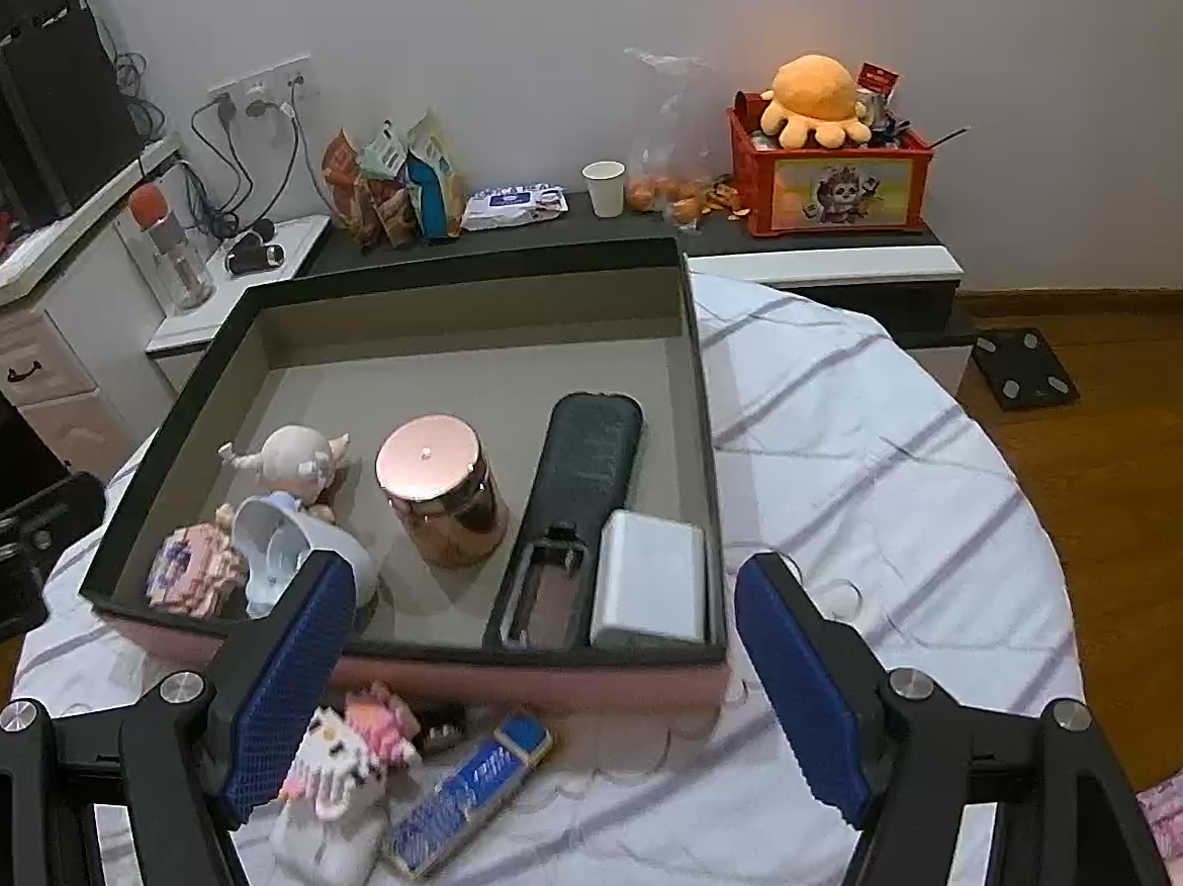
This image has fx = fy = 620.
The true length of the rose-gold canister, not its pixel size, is 63 mm.
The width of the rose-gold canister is 40 mm.
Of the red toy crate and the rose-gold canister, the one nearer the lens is the rose-gold canister.
